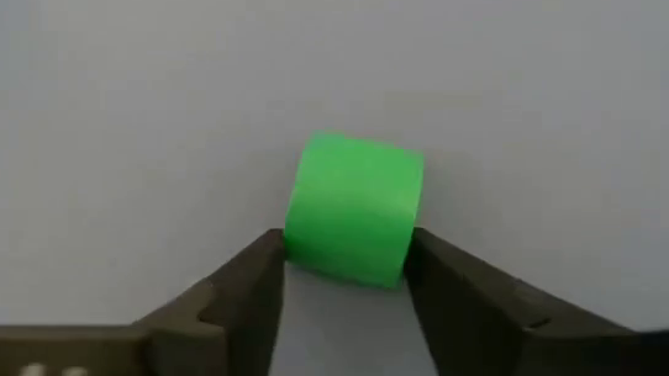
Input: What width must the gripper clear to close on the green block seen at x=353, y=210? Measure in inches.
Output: I'd estimate 1.2in.
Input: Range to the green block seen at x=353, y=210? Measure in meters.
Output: 0.092m from the camera.
